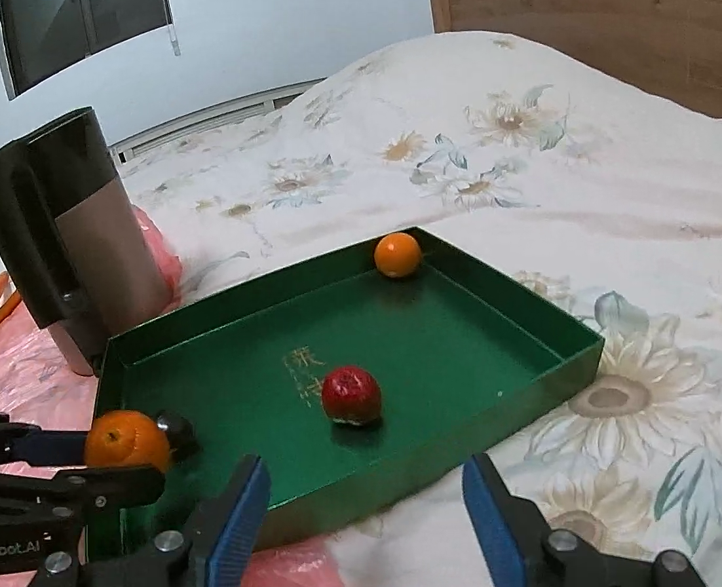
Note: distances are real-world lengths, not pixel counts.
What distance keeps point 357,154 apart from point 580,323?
1.796 feet

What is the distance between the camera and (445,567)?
0.14 m

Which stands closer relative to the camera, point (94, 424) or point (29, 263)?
point (94, 424)

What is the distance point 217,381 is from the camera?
0.27 meters

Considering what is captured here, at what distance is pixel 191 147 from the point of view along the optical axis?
1.19m

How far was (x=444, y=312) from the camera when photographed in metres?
0.30

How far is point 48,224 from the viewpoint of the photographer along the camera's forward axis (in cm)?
25.0

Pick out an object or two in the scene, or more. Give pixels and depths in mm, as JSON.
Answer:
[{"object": "floral white bedspread", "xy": [508, 146], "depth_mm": 558}]

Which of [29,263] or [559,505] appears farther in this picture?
[29,263]

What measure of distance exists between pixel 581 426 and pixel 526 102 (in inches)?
23.50

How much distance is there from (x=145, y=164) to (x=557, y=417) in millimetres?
1398

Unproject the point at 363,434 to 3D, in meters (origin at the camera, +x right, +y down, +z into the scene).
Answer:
(0.002, 0.077, 0.213)

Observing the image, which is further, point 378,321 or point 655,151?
point 655,151

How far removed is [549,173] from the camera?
48.5 centimetres

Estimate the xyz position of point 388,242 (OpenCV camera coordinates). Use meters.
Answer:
(0.023, -0.044, 0.348)

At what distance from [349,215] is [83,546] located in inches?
16.01

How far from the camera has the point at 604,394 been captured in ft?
0.67

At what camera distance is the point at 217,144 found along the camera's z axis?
3.667 ft
